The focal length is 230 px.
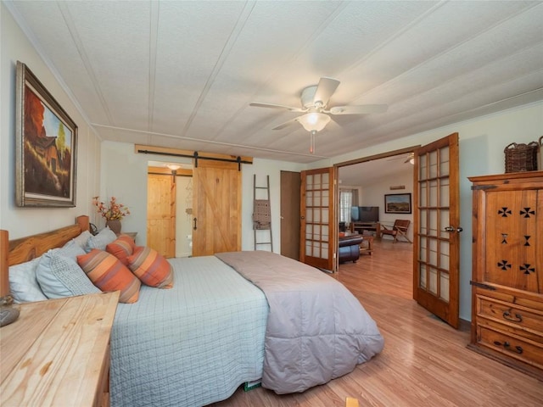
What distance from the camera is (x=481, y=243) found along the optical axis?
6.88 feet

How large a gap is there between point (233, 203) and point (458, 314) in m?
3.68

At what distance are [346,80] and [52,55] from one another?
2.14 metres

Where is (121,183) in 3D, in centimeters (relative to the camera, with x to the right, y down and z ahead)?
(-244, -32, 373)

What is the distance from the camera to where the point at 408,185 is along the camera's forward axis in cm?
862

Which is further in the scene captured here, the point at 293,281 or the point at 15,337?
the point at 293,281

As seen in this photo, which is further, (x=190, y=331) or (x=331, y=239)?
(x=331, y=239)

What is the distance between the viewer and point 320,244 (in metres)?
4.81

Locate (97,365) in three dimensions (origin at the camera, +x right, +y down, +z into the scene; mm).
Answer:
(-482, 447, 633)

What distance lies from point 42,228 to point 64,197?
39 cm

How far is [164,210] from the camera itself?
5.37 metres

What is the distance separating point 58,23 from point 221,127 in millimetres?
1786

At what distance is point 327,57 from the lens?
5.19ft

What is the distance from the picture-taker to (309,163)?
5328 millimetres

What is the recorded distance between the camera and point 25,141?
1.30 metres

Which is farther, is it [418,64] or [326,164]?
[326,164]

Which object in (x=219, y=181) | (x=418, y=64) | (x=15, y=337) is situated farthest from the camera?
(x=219, y=181)

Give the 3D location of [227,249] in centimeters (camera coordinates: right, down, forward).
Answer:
(-85, 90, 447)

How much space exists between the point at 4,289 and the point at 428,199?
12.3ft

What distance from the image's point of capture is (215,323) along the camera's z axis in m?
1.47

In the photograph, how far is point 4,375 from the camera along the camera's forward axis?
57 centimetres

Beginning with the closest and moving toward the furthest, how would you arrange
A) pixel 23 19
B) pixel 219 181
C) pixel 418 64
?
pixel 23 19 → pixel 418 64 → pixel 219 181

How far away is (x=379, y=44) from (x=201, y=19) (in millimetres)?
1095
